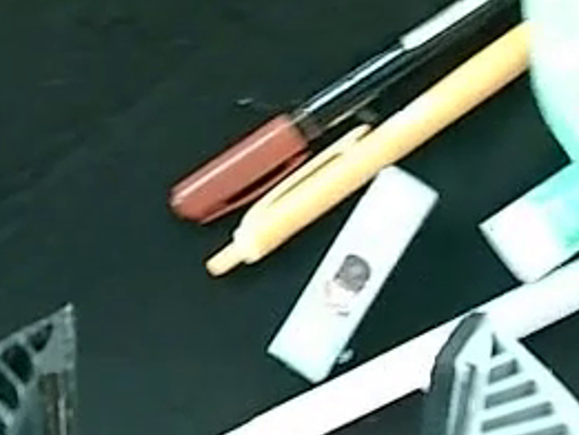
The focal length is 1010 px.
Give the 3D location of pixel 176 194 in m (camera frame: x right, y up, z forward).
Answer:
(-0.032, 0.007, 0.283)

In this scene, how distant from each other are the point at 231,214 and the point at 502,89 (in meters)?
0.080

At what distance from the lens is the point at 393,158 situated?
0.277 metres

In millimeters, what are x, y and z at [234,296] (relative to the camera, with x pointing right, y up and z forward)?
(-16, -22, 285)

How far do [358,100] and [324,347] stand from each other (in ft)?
0.224

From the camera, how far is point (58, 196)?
11.42 inches

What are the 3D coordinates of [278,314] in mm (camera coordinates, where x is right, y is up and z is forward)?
(-3, -27, 284)

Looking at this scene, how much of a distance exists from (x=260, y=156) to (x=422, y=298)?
0.058 metres

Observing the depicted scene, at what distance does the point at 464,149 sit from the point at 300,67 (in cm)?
5.0

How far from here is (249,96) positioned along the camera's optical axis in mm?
286

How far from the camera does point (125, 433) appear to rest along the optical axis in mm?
286

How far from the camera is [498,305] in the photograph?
27.7 centimetres

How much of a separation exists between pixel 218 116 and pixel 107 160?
0.035 m

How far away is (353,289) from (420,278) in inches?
0.70

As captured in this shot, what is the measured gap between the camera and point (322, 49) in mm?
285

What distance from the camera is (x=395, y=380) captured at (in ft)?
0.914

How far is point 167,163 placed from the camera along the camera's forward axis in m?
0.288

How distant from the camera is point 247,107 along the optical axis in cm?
28.6
